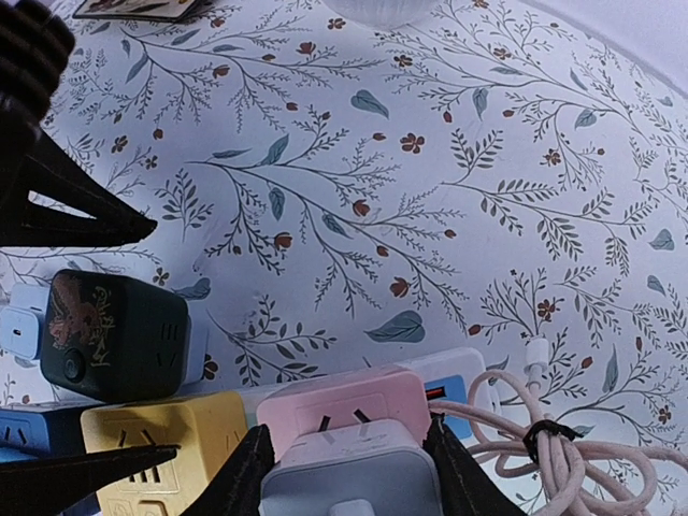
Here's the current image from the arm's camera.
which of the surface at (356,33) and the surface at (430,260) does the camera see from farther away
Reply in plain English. The surface at (356,33), I'd say.
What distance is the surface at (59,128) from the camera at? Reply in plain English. 10.6 inches.
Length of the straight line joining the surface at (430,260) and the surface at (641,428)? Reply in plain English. Close to 7.9 inches.
